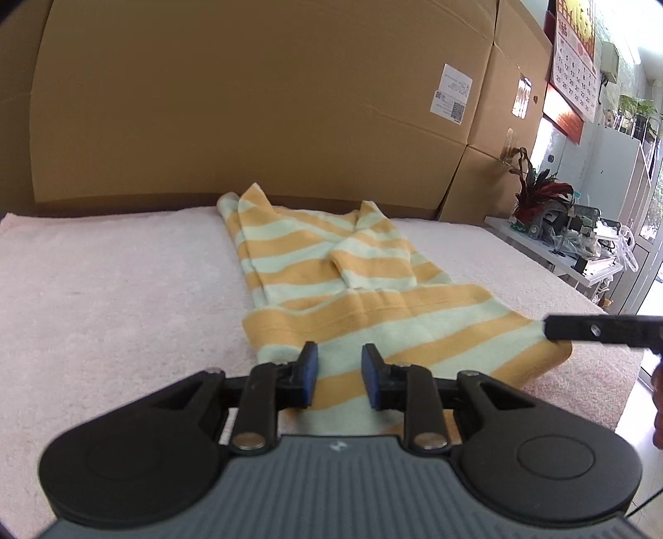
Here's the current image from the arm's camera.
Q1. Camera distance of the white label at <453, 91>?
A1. 41.4 centimeters

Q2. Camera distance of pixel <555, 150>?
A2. 72.8 centimeters

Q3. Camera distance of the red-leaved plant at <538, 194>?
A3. 56.4 centimeters

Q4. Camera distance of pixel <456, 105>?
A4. 43.4 centimeters

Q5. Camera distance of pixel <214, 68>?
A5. 26.7 centimeters

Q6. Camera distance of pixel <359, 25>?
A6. 30.1 centimeters

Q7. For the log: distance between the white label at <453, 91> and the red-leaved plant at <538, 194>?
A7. 31.8 centimeters

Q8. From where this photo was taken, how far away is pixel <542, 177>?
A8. 56.3 centimeters

